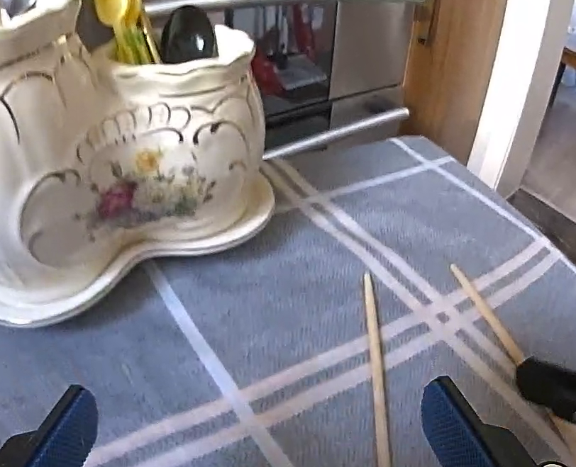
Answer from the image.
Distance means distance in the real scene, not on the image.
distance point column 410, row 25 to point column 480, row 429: 765 millimeters.
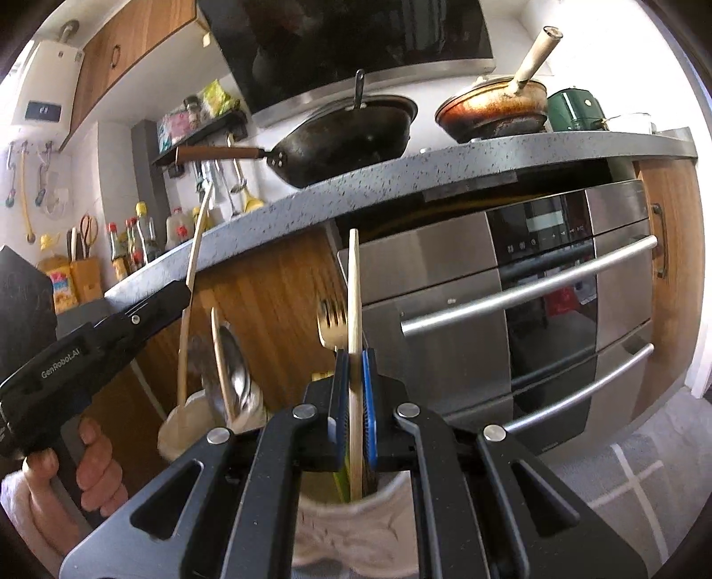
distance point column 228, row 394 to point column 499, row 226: 354 millimeters.
